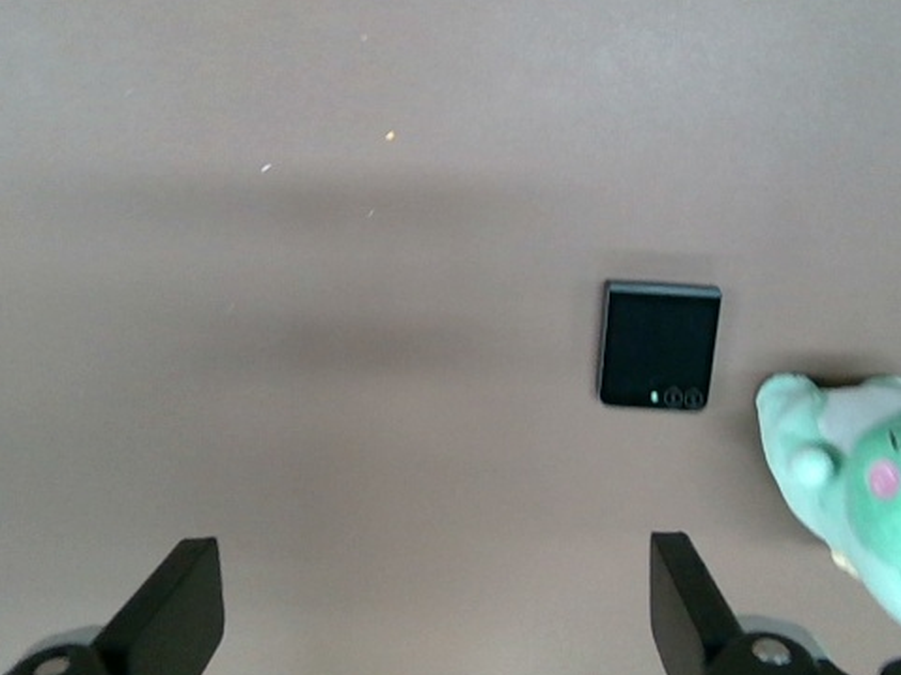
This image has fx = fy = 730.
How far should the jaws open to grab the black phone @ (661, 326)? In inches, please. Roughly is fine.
About 3 inches across.
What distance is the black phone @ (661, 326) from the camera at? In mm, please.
It's roughly 466 millimeters from the lens.
